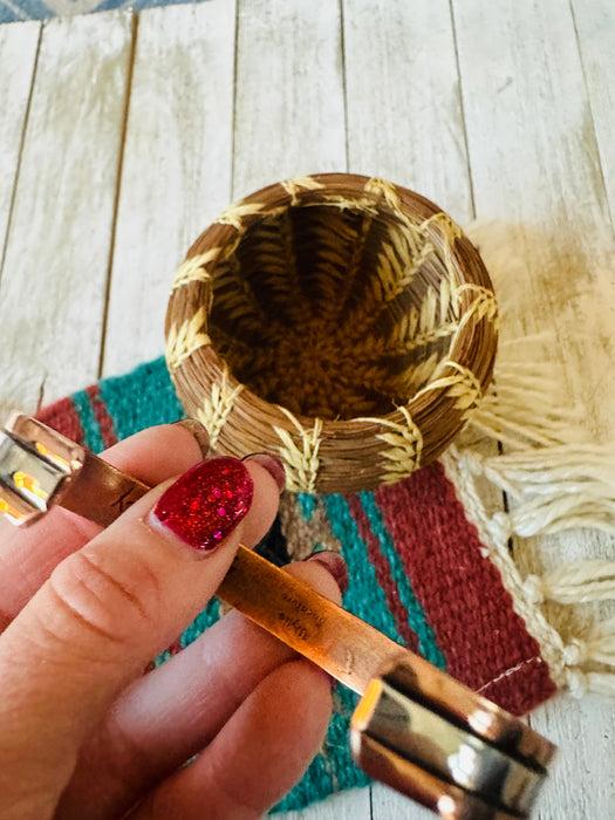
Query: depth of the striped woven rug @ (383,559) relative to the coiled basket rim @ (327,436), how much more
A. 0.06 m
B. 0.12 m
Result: A
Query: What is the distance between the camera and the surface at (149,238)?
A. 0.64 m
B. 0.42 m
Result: B
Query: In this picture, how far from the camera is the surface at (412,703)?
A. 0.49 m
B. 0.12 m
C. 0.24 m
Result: C
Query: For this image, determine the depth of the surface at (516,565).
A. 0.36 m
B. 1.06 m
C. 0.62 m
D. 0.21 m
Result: A
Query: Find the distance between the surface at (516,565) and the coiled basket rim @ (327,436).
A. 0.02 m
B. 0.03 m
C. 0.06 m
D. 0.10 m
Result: D
